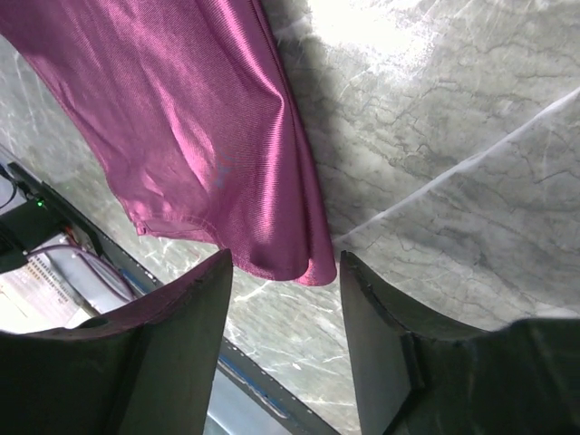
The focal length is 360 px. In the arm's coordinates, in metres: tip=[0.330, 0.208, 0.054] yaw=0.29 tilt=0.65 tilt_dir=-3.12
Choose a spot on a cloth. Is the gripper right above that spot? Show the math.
Cloth: at (172, 86)
Where the gripper would land: (320, 224)
Gap right in the picture ≈ -0.102 m
Gap up in the picture ≈ 0.041 m
Picture right, in the arm's axes = (cos(yaw), sin(yaw)) = (cos(0.29), sin(0.29)) = (0.958, 0.286)
Picture up, in the arm's axes = (-sin(yaw), cos(yaw)) = (-0.286, 0.958)
Move = gap right × picture right + gap up × picture up = -0.102 × (0.958, 0.286) + 0.041 × (-0.286, 0.958) = (-0.109, 0.010) m
Goal = tip + move = (0.330, 0.208) + (-0.109, 0.010) = (0.221, 0.218) m
Length of the move = √((-0.109)² + 0.010²) = 0.109 m
Lined up (within 0.02 m)? 0.109 ≥ 0.02, so no
